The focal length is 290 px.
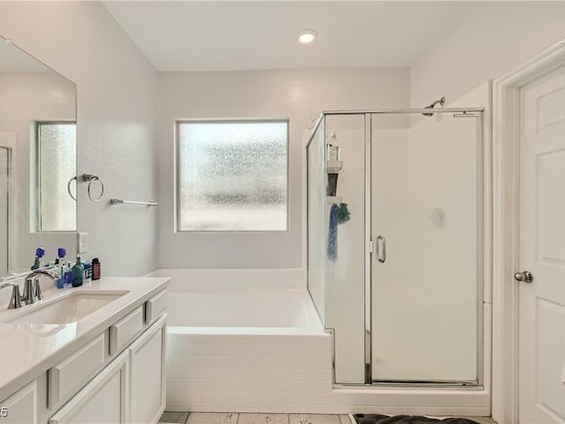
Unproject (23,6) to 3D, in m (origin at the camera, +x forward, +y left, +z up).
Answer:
(1.33, 1.25, 0.99)

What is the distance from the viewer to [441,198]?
2.12 metres

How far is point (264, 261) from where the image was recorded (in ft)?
9.52

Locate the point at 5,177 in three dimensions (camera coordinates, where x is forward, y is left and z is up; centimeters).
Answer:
(121, 122, 15)

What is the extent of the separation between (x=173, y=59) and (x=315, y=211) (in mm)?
1909

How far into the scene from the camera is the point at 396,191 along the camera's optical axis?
7.01 ft

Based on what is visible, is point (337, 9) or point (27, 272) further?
point (337, 9)

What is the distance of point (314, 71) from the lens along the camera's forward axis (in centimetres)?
287

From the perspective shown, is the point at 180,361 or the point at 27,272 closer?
the point at 27,272

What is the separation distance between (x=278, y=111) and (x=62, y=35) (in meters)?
1.78

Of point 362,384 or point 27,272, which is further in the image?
point 362,384

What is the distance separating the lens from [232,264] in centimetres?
288

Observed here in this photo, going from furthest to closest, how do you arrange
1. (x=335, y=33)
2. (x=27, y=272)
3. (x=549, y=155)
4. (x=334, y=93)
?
(x=334, y=93)
(x=335, y=33)
(x=549, y=155)
(x=27, y=272)

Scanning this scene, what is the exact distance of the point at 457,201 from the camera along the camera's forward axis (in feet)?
6.72

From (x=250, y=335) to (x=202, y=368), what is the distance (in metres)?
0.38

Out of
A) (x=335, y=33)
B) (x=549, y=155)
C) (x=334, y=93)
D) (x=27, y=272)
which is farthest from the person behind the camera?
(x=334, y=93)

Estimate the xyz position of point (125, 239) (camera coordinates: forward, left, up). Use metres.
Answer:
(2.22, 1.24, -0.22)

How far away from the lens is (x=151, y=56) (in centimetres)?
256

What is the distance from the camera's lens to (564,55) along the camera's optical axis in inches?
55.4

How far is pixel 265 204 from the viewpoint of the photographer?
9.86 ft

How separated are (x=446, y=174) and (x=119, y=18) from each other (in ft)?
8.59

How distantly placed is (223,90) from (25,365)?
8.85 feet

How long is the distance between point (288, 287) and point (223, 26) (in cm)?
233
